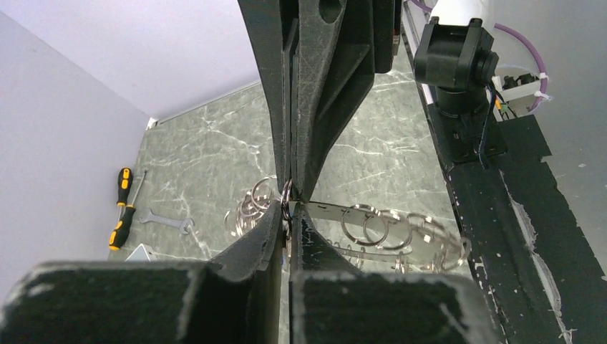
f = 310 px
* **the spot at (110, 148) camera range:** 29.8 inches
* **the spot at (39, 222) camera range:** 23.1 inches
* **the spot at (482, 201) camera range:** 15.6 inches
